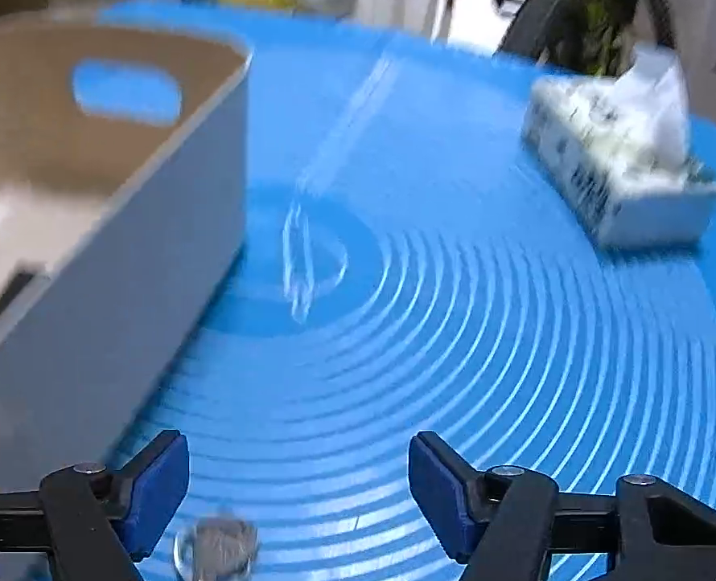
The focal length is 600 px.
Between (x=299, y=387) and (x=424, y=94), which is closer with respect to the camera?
(x=299, y=387)

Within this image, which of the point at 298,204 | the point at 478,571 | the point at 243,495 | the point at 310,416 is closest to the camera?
the point at 478,571

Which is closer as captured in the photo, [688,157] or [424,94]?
[688,157]

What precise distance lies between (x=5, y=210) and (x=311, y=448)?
0.849 feet

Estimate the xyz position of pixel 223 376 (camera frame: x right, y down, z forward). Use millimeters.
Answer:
(-63, 41, 277)

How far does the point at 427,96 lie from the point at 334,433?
1.034ft

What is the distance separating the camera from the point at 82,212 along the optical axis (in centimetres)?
34.8

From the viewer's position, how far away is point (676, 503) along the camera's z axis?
0.080m

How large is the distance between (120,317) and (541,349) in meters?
0.207

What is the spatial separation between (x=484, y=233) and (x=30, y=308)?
0.274 meters

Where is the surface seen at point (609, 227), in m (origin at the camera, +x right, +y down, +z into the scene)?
(0.153, -0.039, 0.343)

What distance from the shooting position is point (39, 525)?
0.255ft

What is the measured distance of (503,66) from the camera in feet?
1.734

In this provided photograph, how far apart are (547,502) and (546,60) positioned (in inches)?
26.07

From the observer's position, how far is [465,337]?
0.998 feet

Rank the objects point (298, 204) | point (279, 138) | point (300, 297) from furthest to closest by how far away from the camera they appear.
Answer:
1. point (279, 138)
2. point (298, 204)
3. point (300, 297)

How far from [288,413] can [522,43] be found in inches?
19.69

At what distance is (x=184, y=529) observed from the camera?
0.221 m

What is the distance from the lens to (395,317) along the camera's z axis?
31.0 cm

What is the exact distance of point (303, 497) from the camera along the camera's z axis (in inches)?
9.36

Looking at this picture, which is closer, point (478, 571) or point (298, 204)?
point (478, 571)

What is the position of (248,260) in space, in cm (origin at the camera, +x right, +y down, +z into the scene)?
(-6.1, -1.7, 33.1)

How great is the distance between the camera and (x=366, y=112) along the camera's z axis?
1.476 ft
